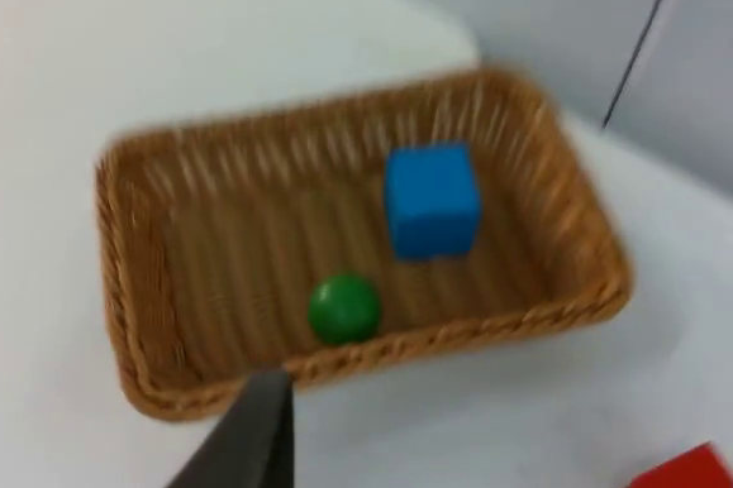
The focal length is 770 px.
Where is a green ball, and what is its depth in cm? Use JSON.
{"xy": [346, 306], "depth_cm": 47.5}
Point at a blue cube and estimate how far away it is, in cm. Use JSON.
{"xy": [433, 205], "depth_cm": 48.9}
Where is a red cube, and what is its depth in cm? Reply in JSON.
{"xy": [698, 470], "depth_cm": 40.3}
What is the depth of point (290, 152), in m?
0.534
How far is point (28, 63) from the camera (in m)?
0.666
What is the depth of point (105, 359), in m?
0.496
